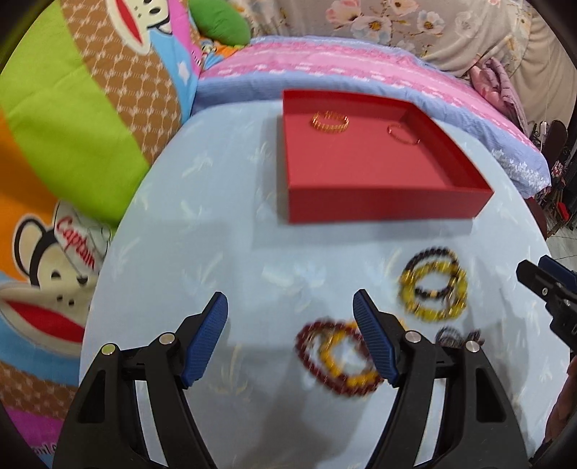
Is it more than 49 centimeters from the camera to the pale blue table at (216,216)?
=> no
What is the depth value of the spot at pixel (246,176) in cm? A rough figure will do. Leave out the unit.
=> 25
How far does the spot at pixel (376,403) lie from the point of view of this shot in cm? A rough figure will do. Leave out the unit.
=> 12
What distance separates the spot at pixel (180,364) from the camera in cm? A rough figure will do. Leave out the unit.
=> 6
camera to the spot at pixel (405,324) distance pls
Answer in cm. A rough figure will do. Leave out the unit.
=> 15
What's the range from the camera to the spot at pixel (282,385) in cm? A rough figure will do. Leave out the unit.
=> 13
